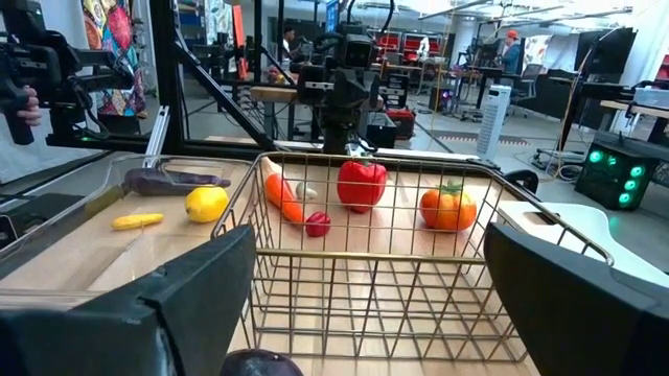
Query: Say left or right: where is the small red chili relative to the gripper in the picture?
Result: left
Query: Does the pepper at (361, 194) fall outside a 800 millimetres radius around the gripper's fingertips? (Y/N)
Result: N
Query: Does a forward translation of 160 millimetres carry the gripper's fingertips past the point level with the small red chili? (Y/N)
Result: N
